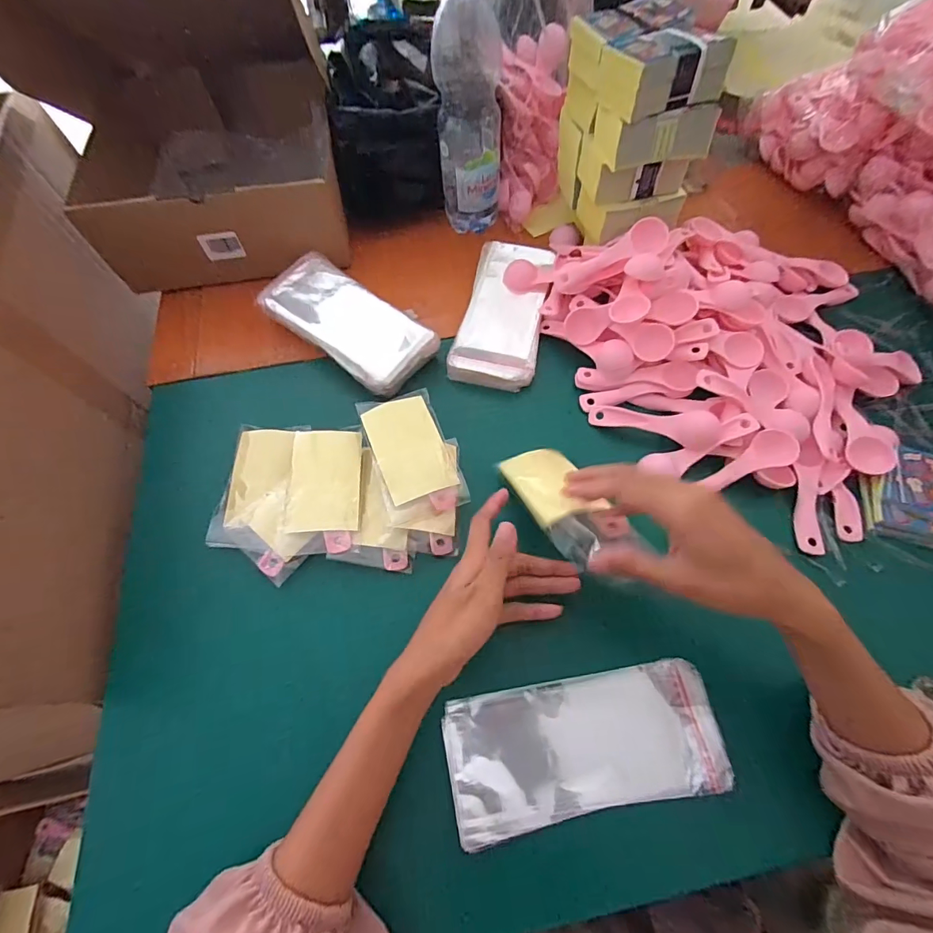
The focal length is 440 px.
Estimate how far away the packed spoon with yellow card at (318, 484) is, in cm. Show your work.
Edges: (332, 430), (328, 553)
Real size: about 10.6 cm
Size in pixels = sqrt((332 - 328)^2 + (553 - 430)^2) = 123 px
Depth = focal length * real size / size in pixels = 440 * 10.6 / 123 = 37.9 cm
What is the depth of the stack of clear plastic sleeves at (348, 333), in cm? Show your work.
Edges: (282, 272), (416, 372)
Real size: about 17.6 cm
Size in pixels = sqrt((416 - 282)^2 + (372 - 272)^2) = 167 px
Depth = focal length * real size / size in pixels = 440 * 17.6 / 167 = 46.4 cm
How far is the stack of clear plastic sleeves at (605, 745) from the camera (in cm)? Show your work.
Edges: (449, 781), (716, 719)
Real size: about 19.0 cm
Size in pixels = sqrt((716 - 449)^2 + (781 - 719)^2) = 274 px
Depth = focal length * real size / size in pixels = 440 * 19.0 / 274 = 30.5 cm
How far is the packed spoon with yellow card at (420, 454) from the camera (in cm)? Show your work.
Edges: (399, 398), (441, 534)
Real size: about 12.5 cm
Size in pixels = sqrt((441 - 399)^2 + (534 - 398)^2) = 142 px
Depth = focal length * real size / size in pixels = 440 * 12.5 / 142 = 38.7 cm
